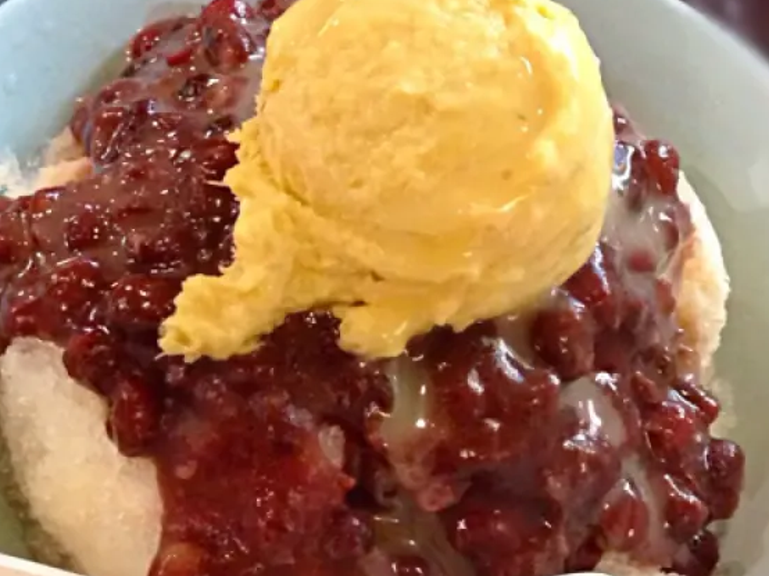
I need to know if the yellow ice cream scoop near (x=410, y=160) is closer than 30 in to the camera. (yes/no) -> yes
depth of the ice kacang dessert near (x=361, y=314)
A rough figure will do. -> around 11 in
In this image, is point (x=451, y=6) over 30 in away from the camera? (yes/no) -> no
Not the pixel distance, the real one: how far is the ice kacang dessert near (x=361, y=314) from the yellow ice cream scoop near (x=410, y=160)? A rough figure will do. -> around 1 in
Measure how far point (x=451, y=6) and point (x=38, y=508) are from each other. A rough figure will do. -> around 4 in
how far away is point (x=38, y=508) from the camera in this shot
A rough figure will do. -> around 12 in
